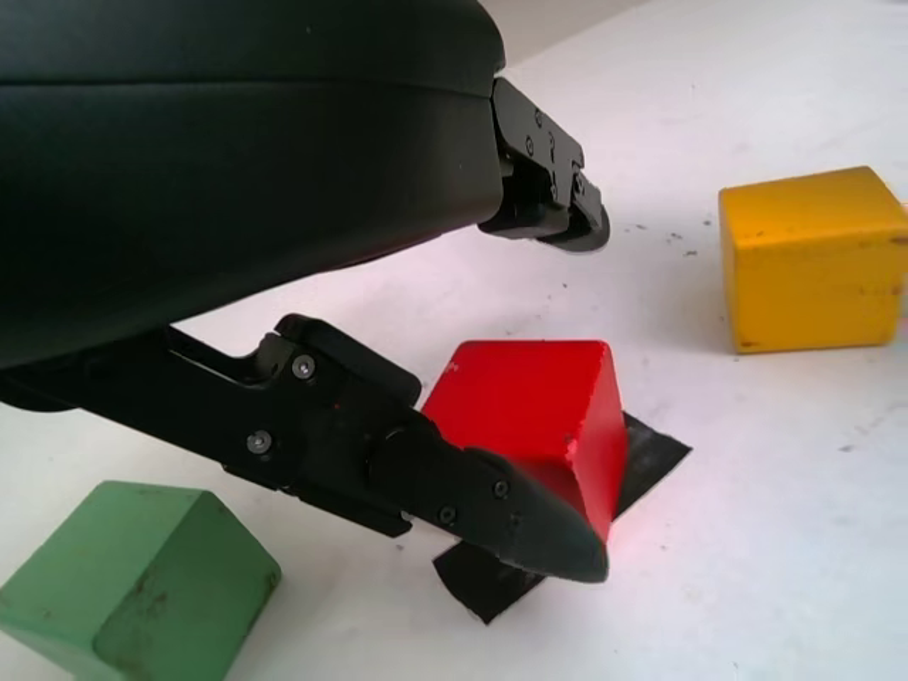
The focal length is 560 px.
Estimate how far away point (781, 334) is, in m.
0.185
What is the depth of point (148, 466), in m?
0.242
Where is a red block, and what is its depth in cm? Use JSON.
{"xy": [559, 407], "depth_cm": 13.6}
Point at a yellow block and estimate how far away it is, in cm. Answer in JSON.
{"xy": [815, 244], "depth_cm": 16.0}
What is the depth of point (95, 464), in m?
0.255
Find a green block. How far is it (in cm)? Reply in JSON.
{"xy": [149, 588], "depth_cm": 13.5}
